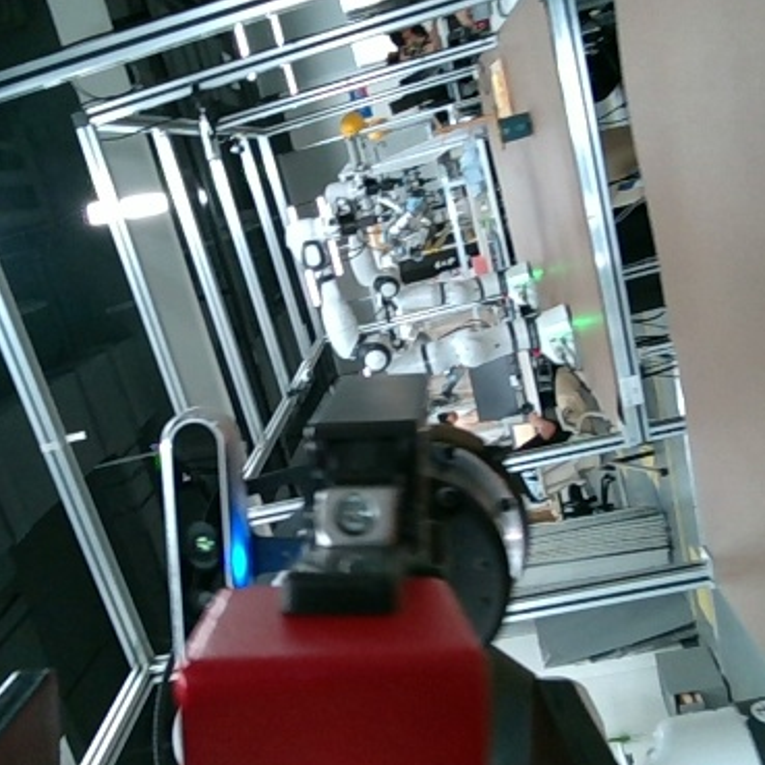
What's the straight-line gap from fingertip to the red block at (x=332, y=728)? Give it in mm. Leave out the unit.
52

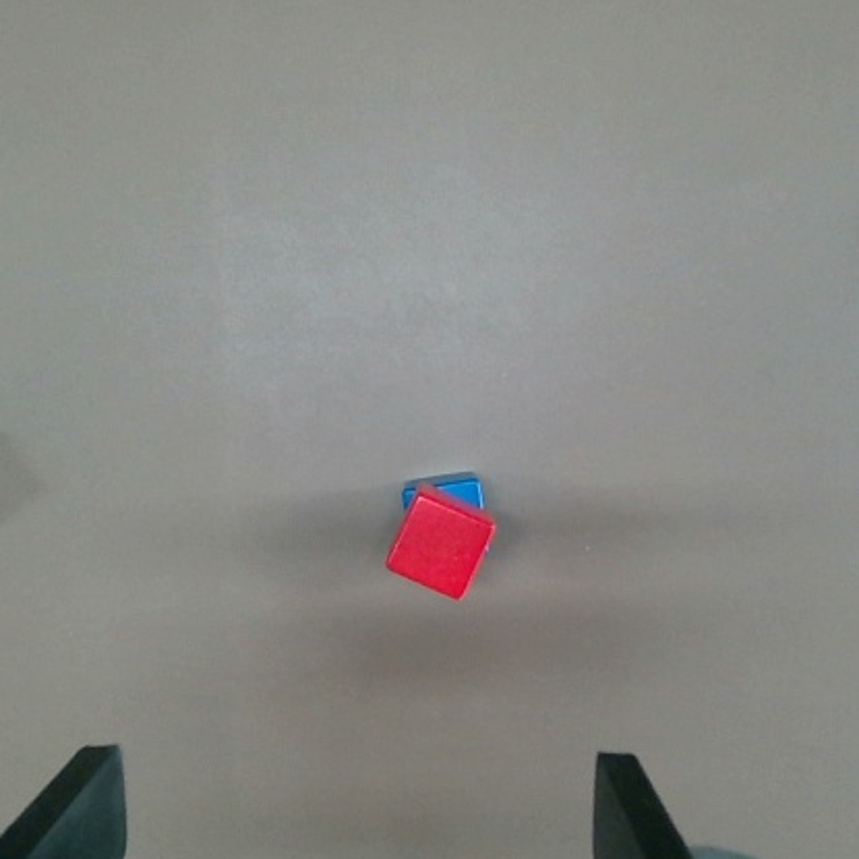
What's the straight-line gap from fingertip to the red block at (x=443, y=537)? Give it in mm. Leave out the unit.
295

